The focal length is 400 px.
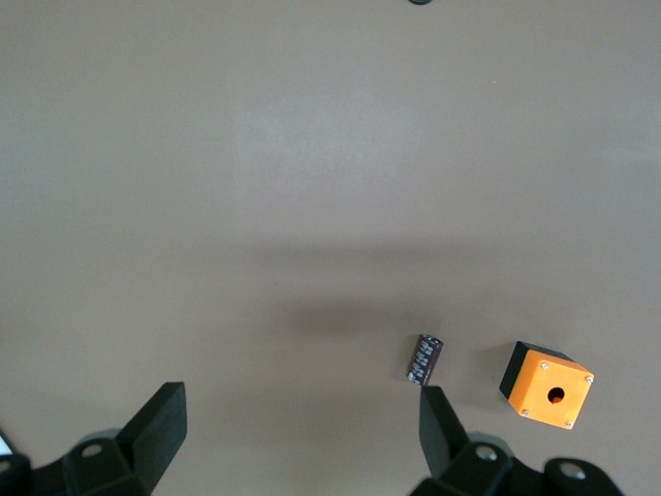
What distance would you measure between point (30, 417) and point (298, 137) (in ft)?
1.80

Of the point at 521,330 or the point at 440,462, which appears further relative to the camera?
the point at 521,330

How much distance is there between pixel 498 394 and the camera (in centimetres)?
55.6

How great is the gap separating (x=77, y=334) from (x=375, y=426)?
0.43 m

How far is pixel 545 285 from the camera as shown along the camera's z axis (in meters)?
0.53

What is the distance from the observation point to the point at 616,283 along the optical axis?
52.9cm

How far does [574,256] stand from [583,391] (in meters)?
0.17

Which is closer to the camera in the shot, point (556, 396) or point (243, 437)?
point (556, 396)

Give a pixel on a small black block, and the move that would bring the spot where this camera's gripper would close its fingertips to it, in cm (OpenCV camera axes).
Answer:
[427, 359], offset (13.3, 8.3, 35.7)

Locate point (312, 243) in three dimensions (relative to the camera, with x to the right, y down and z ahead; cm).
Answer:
(-2.7, -0.8, 52.3)

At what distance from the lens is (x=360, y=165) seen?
507 millimetres

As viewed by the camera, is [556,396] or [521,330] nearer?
[556,396]

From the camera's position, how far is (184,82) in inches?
19.41

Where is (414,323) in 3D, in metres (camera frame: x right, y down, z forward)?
(0.110, 0.100, 0.540)

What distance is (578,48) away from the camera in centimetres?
48.3

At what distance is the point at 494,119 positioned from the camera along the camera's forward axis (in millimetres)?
497

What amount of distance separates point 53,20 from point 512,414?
31.10 inches

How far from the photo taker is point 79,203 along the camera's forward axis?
0.52 m
